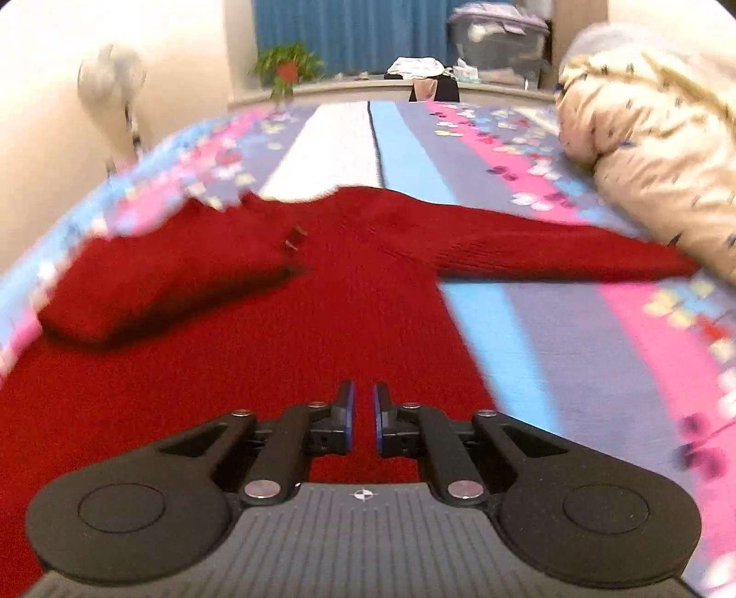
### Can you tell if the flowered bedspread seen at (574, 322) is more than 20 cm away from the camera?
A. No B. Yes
B. Yes

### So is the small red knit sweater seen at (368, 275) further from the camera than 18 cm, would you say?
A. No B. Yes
B. Yes

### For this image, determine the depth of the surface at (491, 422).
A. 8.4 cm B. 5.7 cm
A. 8.4 cm

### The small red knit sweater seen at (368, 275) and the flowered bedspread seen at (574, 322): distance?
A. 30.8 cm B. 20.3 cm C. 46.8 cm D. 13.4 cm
B. 20.3 cm

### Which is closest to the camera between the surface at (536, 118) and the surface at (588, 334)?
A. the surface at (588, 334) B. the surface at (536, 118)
A. the surface at (588, 334)

